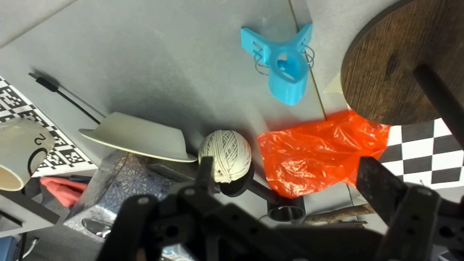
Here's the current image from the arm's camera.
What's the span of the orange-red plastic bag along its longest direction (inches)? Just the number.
7.2

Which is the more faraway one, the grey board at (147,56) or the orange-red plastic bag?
orange-red plastic bag

